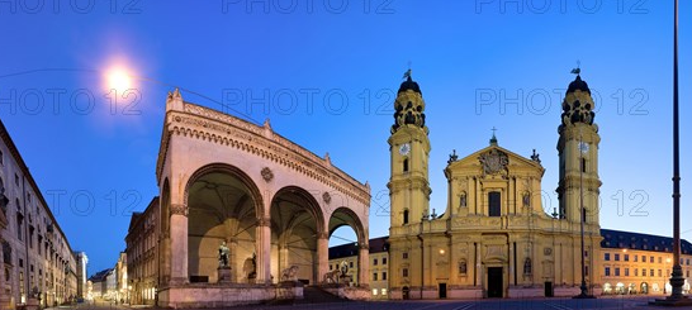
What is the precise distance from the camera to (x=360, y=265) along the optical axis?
53187 millimetres

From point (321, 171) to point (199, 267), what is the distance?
14.4 m

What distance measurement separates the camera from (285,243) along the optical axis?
53.2m

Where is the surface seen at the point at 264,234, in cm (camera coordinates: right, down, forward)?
(-566, 553, 3744)

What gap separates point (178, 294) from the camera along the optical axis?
31.5 metres

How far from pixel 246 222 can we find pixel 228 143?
16.0 meters

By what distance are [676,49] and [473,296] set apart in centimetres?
4803

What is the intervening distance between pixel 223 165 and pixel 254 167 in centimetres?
259

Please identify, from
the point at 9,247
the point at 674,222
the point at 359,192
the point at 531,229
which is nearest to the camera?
the point at 674,222

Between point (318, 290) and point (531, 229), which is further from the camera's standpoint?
point (531, 229)

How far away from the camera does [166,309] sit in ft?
103

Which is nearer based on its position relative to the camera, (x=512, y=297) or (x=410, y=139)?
(x=512, y=297)

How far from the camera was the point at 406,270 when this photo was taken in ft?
231

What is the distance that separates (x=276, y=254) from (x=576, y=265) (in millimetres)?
38187

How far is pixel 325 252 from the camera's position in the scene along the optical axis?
4534cm

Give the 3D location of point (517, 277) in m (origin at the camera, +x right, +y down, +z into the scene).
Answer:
(20.45, 14.64, 64.44)

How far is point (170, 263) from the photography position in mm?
33061

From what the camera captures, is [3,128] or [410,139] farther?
[410,139]

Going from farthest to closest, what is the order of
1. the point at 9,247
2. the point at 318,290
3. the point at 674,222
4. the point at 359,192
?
the point at 359,192 → the point at 318,290 → the point at 9,247 → the point at 674,222

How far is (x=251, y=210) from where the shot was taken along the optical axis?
48.6 m

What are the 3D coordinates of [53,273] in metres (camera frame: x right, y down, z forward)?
(-30.36, 12.38, 56.22)

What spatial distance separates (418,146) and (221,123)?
40643mm

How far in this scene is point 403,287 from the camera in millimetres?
68875
